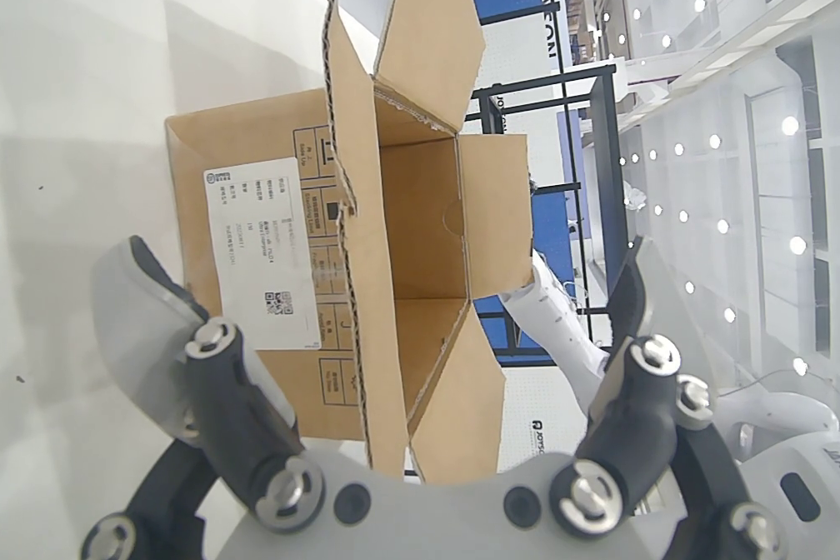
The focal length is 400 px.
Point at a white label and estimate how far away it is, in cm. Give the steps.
Position in the image: (256, 202)
Edge pixels: (249, 163), (274, 349)
Span in the image = sqrt((274 - 249)^2 + (349 - 163)^2) = 188 px
Real span ≈ 12.7 cm
Depth = focal length * real span / span in the image = 400 * 12.7 / 188 = 27.0 cm
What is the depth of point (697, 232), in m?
5.517
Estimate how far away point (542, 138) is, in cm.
318.8
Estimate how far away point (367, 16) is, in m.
2.357
